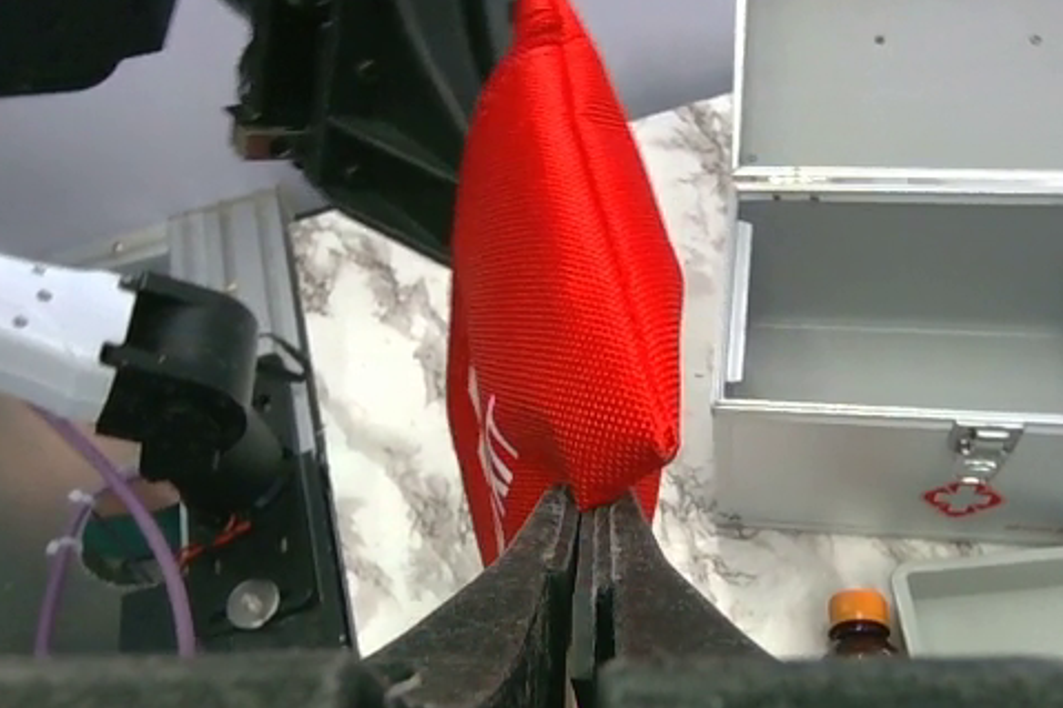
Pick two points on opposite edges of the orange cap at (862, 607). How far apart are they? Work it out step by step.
Actual size ~ 2.9 cm
Opposite edges: (828, 607), (888, 607)
Size in pixels = 888 - 828 = 60 px
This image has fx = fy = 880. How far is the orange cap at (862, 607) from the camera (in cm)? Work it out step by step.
Distance from the camera = focal length * actual size / size in pixels = 880 * 2.9 / 60 = 42.5 cm
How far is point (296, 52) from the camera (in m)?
0.240
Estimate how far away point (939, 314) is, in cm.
55.4
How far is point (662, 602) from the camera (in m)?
0.092
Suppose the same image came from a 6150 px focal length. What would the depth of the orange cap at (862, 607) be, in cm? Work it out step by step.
Distance from the camera = focal length * actual size / size in pixels = 6150 * 2.9 / 60 = 297.2 cm
